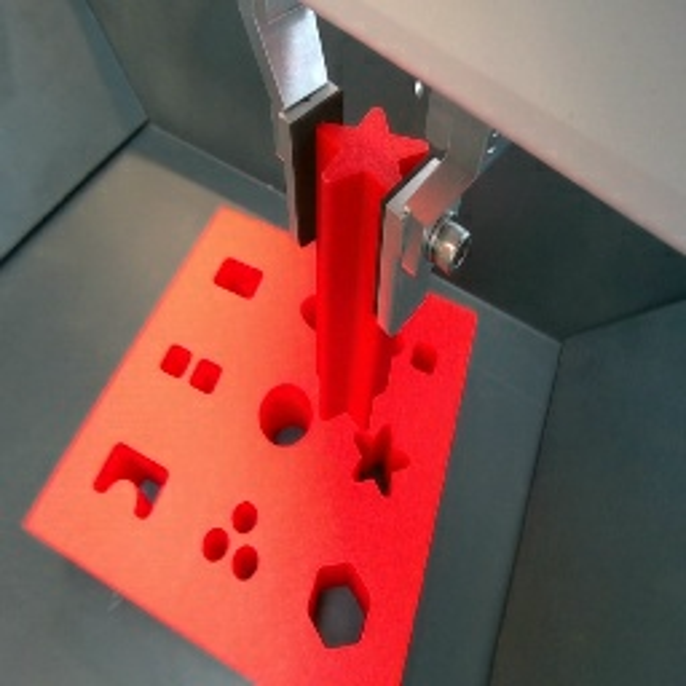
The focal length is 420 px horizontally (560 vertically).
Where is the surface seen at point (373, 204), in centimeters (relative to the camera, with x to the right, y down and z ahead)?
(1.1, -3.1, 12.4)

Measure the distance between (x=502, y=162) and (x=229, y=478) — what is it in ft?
0.890

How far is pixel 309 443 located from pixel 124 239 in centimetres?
27.1

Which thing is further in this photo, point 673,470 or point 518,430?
point 518,430

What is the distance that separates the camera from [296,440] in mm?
319

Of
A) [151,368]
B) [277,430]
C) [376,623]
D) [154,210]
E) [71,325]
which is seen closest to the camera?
[376,623]

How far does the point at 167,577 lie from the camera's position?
239 millimetres

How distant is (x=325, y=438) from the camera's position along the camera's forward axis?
27.8 cm

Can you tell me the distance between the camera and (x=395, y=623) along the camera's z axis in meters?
0.232

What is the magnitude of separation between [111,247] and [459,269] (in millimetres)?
339

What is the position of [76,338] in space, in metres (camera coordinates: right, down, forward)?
(-0.228, -0.003, 0.366)

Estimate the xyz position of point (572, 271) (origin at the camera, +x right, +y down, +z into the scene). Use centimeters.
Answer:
(19.3, -4.3, 33.8)

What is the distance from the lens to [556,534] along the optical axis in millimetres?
280

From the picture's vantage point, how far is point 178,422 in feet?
0.919

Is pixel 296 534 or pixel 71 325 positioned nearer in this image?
pixel 296 534

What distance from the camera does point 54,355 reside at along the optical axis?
0.358 m

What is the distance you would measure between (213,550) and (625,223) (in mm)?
329

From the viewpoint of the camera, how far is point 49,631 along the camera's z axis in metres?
0.270

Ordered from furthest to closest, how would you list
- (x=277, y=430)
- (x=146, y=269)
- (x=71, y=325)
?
(x=146, y=269), (x=71, y=325), (x=277, y=430)

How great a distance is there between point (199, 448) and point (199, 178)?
270 mm

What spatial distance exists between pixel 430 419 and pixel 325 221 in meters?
0.183

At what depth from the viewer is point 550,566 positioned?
271 mm

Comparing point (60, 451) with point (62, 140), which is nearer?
point (60, 451)
